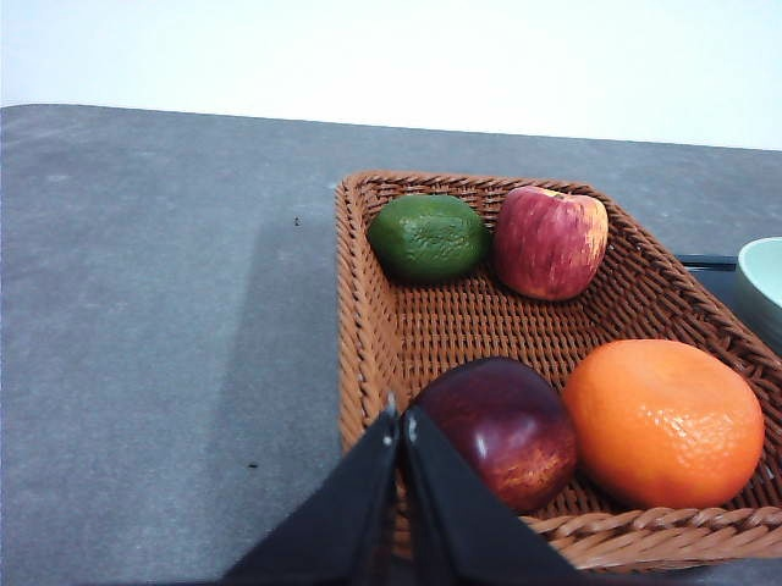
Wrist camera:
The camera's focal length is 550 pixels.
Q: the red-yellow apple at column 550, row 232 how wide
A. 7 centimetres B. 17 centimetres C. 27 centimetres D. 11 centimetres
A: A
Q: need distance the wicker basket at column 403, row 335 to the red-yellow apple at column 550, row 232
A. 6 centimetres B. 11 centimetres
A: B
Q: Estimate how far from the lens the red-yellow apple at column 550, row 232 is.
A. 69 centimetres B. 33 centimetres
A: B
